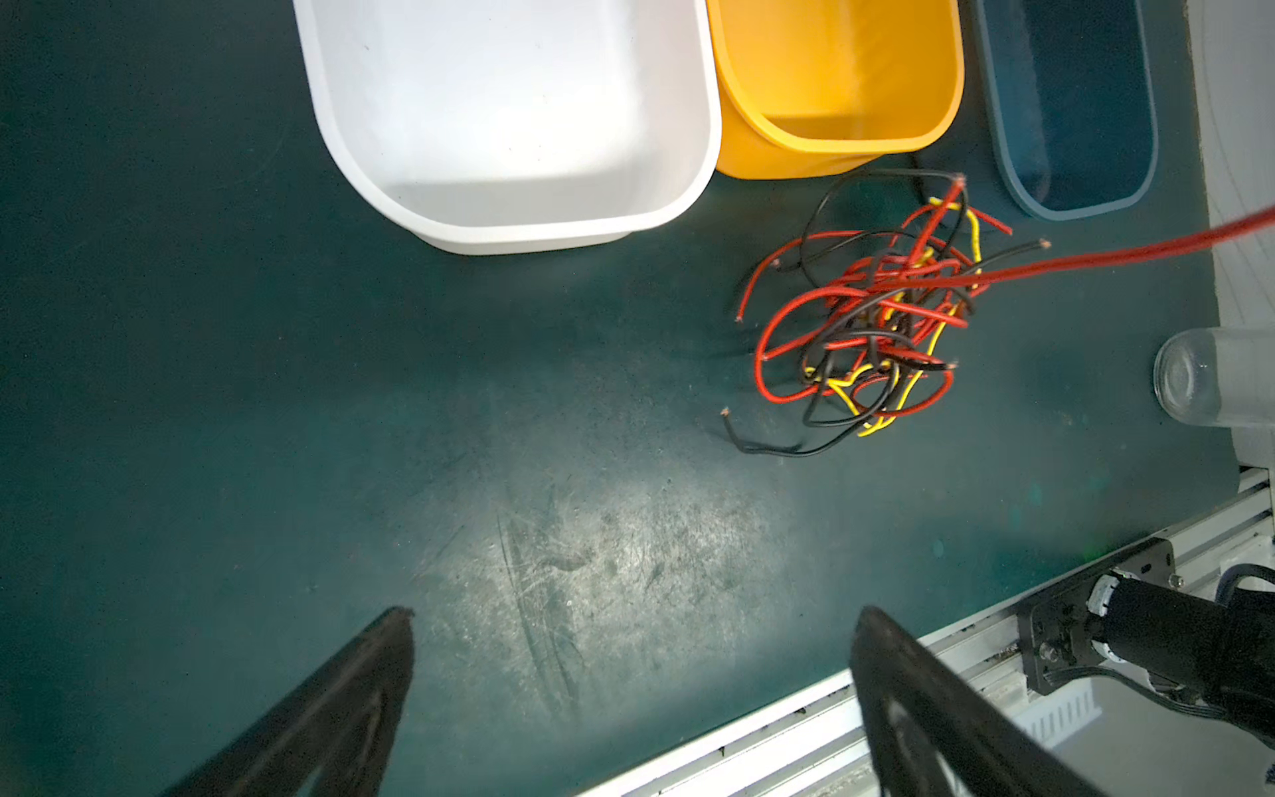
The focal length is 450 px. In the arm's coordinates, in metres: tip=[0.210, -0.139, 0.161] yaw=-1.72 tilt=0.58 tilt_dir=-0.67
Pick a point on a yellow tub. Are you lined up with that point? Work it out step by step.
Yellow tub: pixel (839, 76)
Where the gripper would land: (534, 494)
Offset right in the image ≈ 0.204 m
Offset up in the image ≈ 0.255 m
Image right, in the arm's axes = (cos(yaw), sin(yaw)) = (cos(-1.72), sin(-1.72)) = (-0.149, -0.989)
Image up, in the arm's axes = (-sin(yaw), cos(yaw)) = (0.989, -0.149)
Move = offset right × image right + offset up × image up = 0.204 × (-0.149, -0.989) + 0.255 × (0.989, -0.149) = (0.222, -0.240) m
New position = tip + move = (0.210, -0.139) + (0.222, -0.240) = (0.432, -0.379) m
Length of the move = √(0.222² + (-0.240)²) = 0.327 m
Lined up (within 0.02 m)? 0.327 ≥ 0.02, so no
